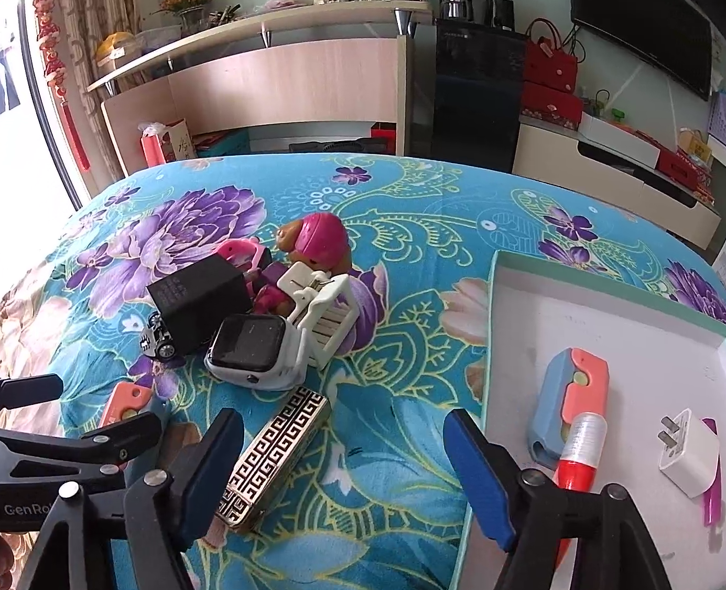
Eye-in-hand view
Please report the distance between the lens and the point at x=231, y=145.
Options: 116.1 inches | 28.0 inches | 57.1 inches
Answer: 57.1 inches
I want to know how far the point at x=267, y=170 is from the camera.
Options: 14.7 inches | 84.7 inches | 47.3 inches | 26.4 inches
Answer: 14.7 inches
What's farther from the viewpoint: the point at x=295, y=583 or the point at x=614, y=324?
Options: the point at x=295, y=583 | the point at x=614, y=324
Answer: the point at x=614, y=324
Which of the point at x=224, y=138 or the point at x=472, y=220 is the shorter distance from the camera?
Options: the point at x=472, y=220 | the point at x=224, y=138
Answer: the point at x=472, y=220
